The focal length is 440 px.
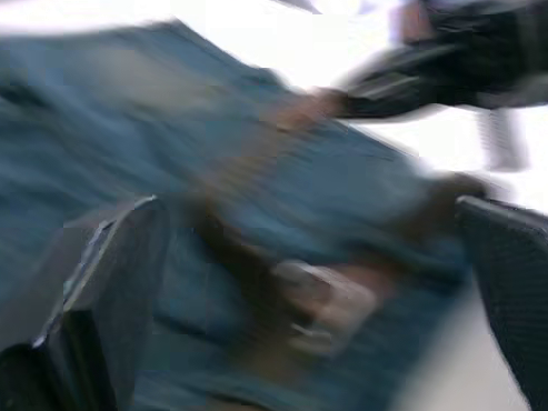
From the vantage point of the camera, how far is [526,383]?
77 millimetres

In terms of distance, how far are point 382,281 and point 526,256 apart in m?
0.202

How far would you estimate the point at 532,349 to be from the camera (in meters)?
0.075

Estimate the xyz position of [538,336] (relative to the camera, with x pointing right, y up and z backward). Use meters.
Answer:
(0.045, -0.022, -0.073)

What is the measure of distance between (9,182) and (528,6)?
0.305m

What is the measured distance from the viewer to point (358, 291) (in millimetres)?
259

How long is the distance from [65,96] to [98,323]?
34.4 cm

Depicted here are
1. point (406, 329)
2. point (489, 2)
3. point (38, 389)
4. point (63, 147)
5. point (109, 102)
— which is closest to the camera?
point (38, 389)

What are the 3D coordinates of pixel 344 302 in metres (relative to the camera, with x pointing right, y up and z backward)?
(0.040, -0.055, -0.249)

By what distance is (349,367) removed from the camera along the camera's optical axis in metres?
0.220

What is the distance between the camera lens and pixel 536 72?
0.204 metres

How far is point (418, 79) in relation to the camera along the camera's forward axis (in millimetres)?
215

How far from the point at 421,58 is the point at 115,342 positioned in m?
0.200

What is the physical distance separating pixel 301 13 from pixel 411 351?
686 mm

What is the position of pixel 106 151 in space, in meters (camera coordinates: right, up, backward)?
(-0.123, 0.040, -0.319)

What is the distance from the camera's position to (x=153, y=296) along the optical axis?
8.9 cm

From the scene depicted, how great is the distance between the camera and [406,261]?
0.292 metres

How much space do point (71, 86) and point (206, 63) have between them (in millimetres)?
163

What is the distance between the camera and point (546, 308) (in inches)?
2.77

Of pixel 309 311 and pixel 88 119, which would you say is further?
pixel 88 119

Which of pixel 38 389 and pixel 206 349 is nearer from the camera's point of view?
pixel 38 389

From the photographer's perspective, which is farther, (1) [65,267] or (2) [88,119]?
(2) [88,119]

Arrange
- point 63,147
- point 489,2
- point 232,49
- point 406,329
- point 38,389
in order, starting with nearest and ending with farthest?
1. point 38,389
2. point 489,2
3. point 406,329
4. point 63,147
5. point 232,49
